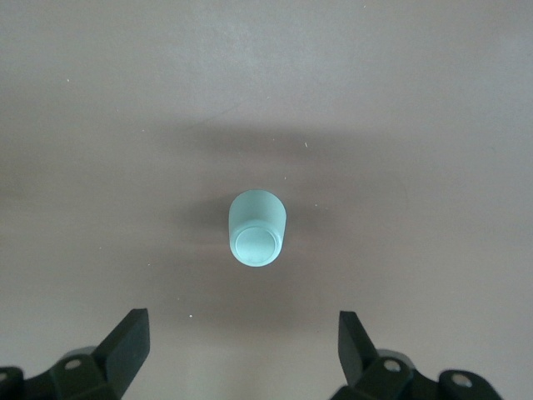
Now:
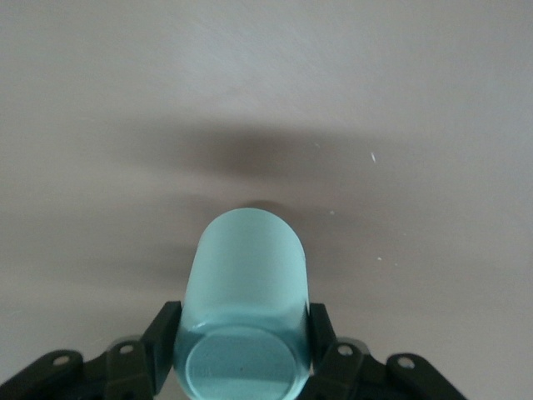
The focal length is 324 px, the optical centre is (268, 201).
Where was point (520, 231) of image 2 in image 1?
[399, 185]
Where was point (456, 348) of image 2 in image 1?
[371, 262]
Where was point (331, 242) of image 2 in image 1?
[285, 197]
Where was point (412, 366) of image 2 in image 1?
on the gripper
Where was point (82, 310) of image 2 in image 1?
[139, 246]
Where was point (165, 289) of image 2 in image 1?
[188, 230]
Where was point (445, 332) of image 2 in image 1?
[362, 251]
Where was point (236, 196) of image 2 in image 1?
[228, 171]
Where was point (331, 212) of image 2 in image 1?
[284, 178]
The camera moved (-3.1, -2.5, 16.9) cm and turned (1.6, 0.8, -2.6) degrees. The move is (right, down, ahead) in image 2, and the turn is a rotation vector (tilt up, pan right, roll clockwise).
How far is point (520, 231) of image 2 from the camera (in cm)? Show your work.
Match in image 1: (399, 185)
Lens distortion: small
Corrected for the turn = (399, 185) rotated by (-1.6, -0.8, 2.6) degrees = (394, 200)
Disparity in x = 394 − 520 = -126 px
Pixels from centre = 394 − 268 = 126 px
Depth = (focal length × move right − pixels from centre × move ahead) / disparity = (324 × (-3.1) − 126 × 16.9) / (-126) = (-1004.4 − 2129.4) / (-126) = -3133.8 / (-126) = 24.9 cm
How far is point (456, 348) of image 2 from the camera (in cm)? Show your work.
Match in image 1: (371, 262)
Lens distortion: small
Corrected for the turn = (371, 262) rotated by (-1.6, -0.8, 2.6) degrees = (364, 276)
Disparity in x = 364 − 456 = -92 px
Pixels from centre = 364 − 268 = 96 px
Depth = (focal length × move right − pixels from centre × move ahead) / disparity = (324 × (-3.1) − 96 × 16.9) / (-92) = (-1004.4 − 1622.4) / (-92) = -2626.8 / (-92) = 28.6 cm
